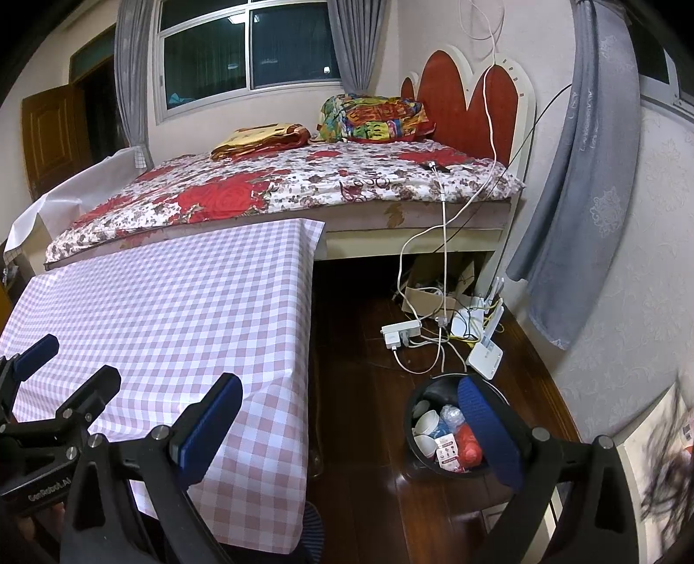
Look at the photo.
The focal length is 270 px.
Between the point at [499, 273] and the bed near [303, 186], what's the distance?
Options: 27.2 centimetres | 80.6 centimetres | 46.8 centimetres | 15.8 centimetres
80.6 centimetres
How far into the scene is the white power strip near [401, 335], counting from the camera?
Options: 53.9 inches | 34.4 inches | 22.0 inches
34.4 inches
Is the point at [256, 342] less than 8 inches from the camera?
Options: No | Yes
No
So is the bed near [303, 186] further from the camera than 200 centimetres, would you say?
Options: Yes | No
No
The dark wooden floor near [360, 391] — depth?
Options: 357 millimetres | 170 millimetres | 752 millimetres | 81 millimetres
752 millimetres
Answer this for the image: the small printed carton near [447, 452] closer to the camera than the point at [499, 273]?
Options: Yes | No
Yes
